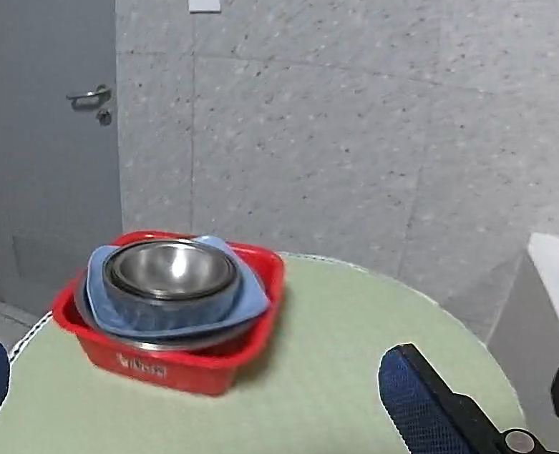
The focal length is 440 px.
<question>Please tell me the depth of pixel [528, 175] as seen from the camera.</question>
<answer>Around 35.1 inches</answer>
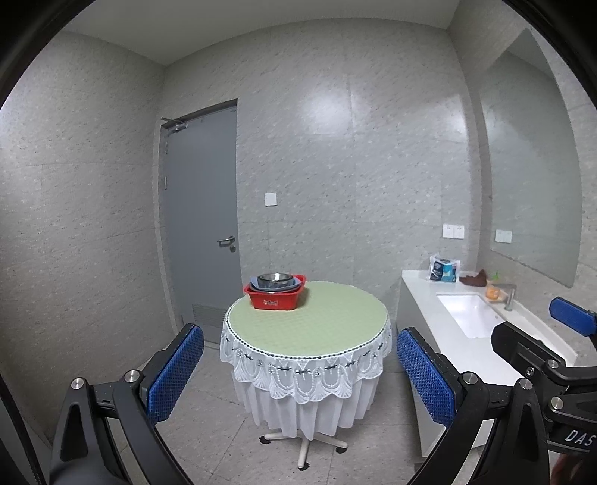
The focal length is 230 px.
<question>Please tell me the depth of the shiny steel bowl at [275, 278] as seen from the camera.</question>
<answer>Around 37.3 inches</answer>
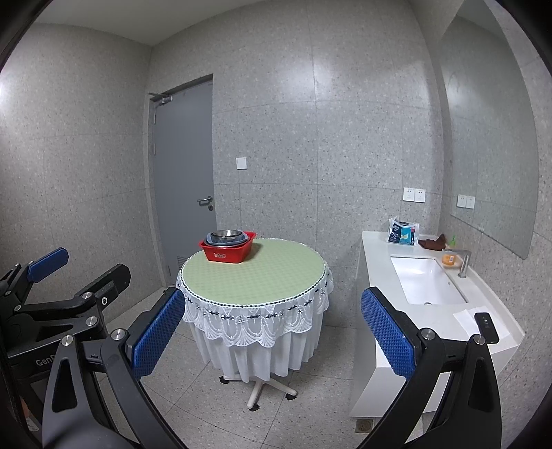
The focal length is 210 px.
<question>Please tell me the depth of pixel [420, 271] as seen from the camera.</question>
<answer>Around 39.0 inches</answer>
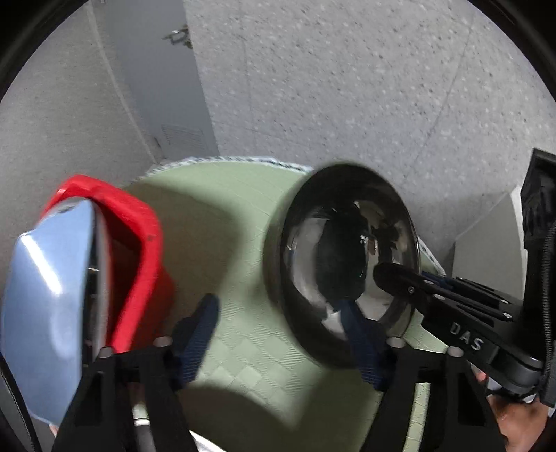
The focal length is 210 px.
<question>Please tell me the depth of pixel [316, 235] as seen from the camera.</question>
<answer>Around 6.2 inches</answer>
